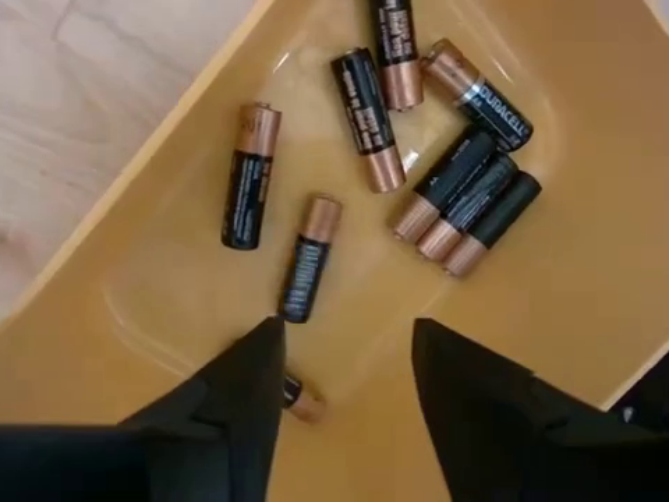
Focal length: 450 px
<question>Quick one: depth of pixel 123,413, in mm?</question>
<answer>around 138 mm</answer>
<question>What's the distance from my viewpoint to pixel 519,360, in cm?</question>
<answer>around 15.3 cm</answer>
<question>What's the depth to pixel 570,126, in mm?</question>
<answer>around 174 mm</answer>
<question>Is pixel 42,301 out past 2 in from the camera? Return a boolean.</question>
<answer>true</answer>
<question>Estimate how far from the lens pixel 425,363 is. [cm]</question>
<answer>around 9.6 cm</answer>
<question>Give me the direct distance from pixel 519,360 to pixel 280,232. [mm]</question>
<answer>around 93 mm</answer>
